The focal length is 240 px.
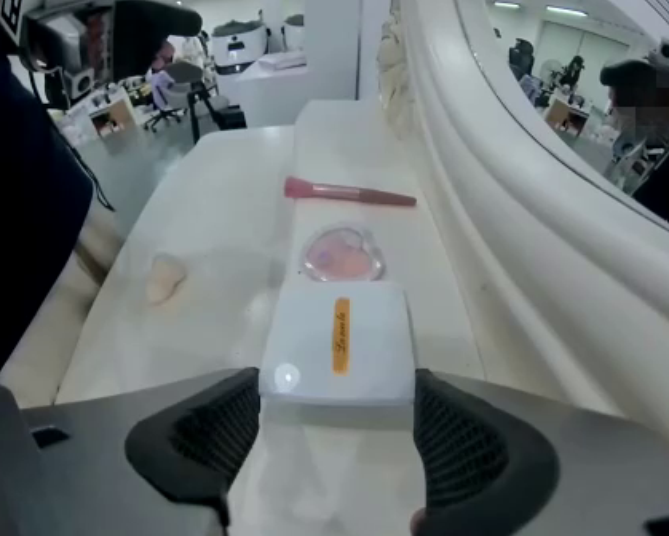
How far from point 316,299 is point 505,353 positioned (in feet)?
0.318

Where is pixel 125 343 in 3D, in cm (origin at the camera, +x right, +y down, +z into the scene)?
(-23.6, 8.9, 22.0)

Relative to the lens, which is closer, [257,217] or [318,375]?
[318,375]

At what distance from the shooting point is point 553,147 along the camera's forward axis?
0.273ft

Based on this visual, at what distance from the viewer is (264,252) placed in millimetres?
294

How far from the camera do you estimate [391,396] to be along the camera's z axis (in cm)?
9.7

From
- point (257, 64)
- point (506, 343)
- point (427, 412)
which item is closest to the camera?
point (427, 412)

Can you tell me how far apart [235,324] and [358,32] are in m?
1.308

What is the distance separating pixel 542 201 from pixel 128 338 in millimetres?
360

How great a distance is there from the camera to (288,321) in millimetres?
112

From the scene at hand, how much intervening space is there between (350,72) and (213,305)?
4.163 ft

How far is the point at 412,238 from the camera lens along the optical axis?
7.18 inches

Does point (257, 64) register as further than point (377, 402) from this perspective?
Yes

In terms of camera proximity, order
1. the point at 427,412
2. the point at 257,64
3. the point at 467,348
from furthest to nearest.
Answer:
1. the point at 257,64
2. the point at 467,348
3. the point at 427,412

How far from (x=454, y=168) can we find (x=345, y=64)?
1.258 meters

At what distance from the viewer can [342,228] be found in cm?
18.3

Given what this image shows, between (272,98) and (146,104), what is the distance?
3502 mm

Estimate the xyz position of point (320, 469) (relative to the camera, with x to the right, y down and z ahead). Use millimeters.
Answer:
(-12, 163, 165)

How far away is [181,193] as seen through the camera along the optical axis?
37.8 cm

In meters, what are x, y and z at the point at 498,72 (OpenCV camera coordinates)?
(0.112, -0.131, 0.115)

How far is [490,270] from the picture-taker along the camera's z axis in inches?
3.68

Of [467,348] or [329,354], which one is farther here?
[467,348]

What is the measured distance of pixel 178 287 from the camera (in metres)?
0.264
